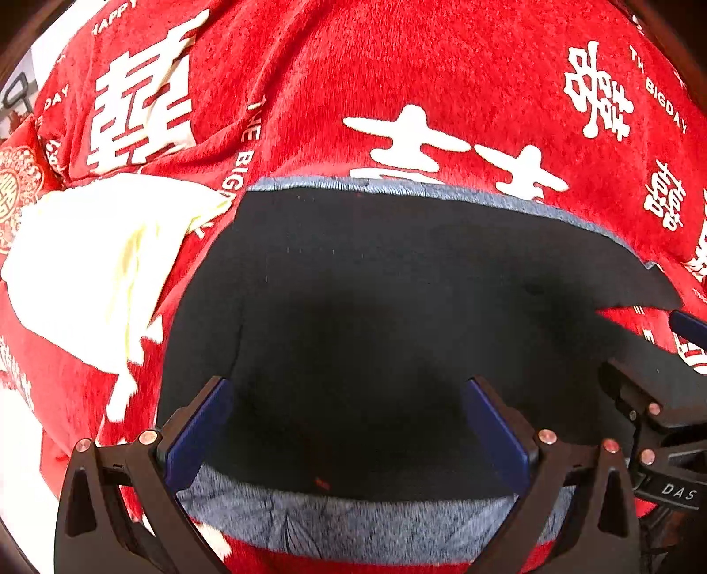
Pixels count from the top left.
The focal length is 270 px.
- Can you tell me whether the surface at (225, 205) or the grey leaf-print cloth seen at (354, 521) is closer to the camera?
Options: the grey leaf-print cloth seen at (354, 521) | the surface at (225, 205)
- the grey leaf-print cloth seen at (354, 521)
